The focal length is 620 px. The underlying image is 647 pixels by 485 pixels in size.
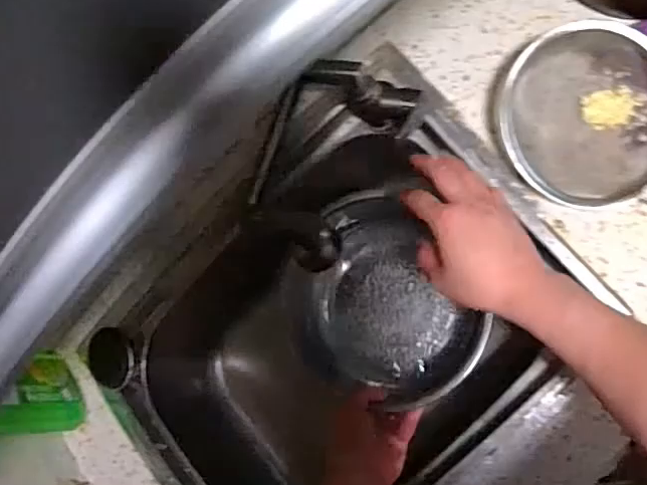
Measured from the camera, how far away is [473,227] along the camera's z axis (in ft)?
1.563

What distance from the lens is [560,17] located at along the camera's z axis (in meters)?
0.680

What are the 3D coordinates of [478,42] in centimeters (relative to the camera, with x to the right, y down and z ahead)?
(18.2, -24.3, 71.1)

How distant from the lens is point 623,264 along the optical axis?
61.7 centimetres

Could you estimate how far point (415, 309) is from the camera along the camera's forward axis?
680mm

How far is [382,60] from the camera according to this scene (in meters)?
0.767

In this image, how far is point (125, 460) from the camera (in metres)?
0.808

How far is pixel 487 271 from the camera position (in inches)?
17.86

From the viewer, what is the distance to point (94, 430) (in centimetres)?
83.6

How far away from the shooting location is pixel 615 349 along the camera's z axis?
36.8cm
